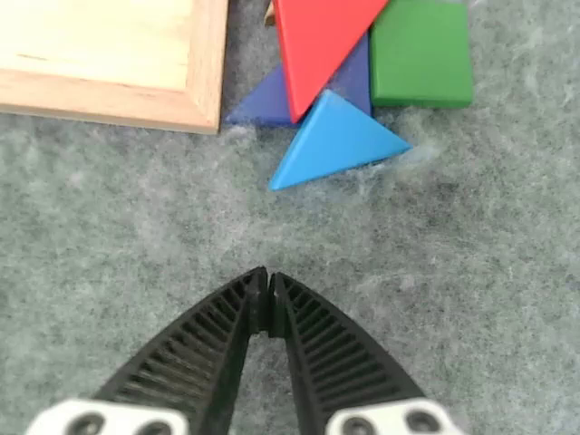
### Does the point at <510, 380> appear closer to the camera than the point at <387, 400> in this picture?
nope

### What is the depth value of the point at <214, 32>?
122 mm

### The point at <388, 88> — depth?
131 mm

